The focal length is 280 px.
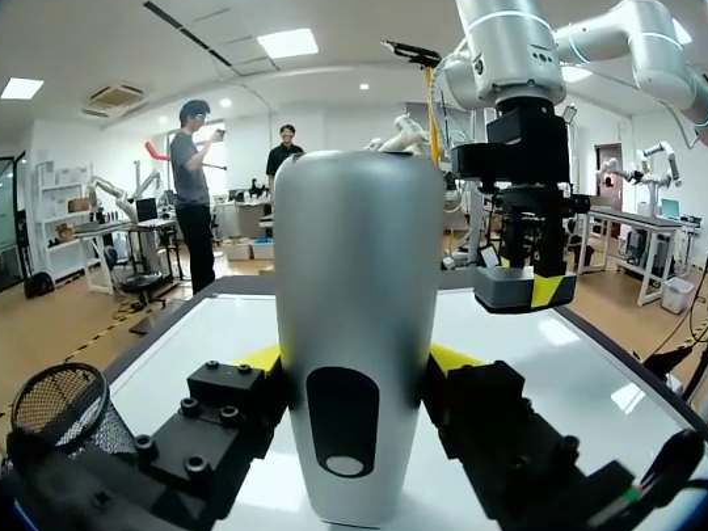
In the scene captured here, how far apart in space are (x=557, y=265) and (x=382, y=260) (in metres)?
0.21

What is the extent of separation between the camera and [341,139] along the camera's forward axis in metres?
4.68

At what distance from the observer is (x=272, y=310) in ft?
1.39

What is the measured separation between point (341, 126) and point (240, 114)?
205.3 centimetres

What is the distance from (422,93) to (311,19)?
281.5cm

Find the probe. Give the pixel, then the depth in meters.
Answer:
[358, 255], 0.071 meters

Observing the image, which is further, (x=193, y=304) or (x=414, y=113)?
(x=414, y=113)

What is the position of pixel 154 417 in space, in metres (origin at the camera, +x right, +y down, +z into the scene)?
(-0.186, 0.147, 0.179)

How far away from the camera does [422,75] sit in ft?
10.79

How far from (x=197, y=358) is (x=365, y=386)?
0.953ft

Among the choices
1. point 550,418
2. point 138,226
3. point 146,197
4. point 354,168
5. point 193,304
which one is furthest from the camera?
point 146,197

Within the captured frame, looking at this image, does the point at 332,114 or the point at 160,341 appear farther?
the point at 332,114

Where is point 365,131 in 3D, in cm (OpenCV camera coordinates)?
(19.7, -242.9, 463.0)

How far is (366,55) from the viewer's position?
9.204 feet

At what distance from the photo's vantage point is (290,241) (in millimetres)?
77

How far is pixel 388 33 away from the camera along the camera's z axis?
2210mm

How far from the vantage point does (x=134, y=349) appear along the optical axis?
0.28 meters

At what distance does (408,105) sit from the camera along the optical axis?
4.50 meters
